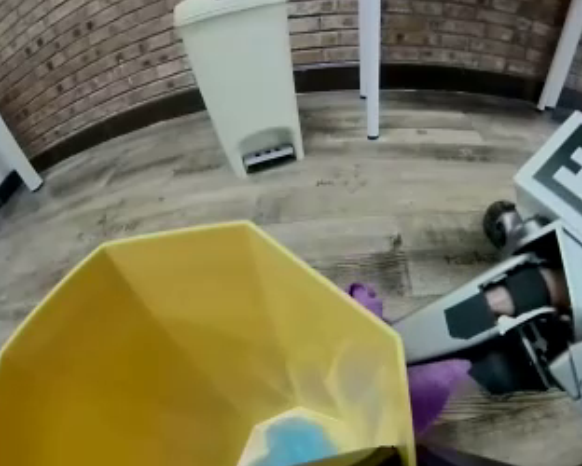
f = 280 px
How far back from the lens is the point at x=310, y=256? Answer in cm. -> 51.3 centimeters.
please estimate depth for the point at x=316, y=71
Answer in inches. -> 43.1 inches.
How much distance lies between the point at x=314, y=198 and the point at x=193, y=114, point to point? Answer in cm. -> 87.9 centimeters.
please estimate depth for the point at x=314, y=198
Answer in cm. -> 63.1 centimeters.
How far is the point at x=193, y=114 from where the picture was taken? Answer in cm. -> 124.6 centimeters.
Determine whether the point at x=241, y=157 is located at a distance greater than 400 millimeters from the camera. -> Yep.
